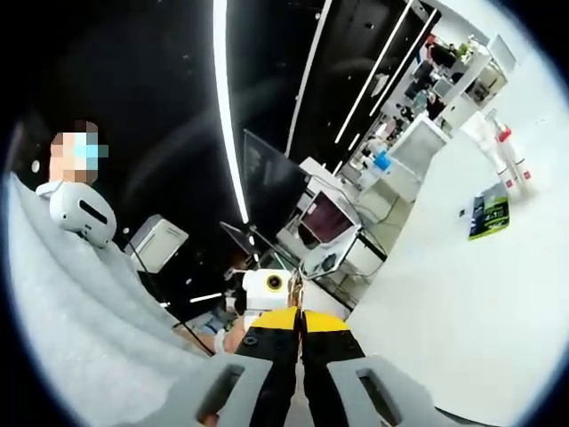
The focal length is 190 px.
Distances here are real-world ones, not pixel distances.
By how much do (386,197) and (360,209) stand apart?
2.036ft

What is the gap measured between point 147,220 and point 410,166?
3058mm

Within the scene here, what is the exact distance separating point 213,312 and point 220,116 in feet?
15.452

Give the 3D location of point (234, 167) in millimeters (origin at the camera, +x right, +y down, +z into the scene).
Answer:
(-951, -851, 2695)

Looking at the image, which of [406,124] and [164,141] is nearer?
[164,141]

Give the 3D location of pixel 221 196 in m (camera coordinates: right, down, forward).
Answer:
(-1.397, -0.506, 3.319)

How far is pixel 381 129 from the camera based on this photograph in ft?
15.962

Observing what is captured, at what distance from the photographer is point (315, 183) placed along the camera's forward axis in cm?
463.7

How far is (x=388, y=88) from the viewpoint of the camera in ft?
13.725

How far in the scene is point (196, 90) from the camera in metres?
1.486

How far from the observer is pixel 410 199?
2.705 meters

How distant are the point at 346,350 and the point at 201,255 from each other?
456.1 cm

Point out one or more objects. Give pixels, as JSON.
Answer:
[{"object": "packet", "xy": [489, 216]}]

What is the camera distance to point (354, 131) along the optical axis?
17.161 ft

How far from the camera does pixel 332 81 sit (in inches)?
119.45

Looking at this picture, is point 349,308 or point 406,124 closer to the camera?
point 349,308

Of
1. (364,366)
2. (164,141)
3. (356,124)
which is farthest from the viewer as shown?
(356,124)

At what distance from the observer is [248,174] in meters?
1.032
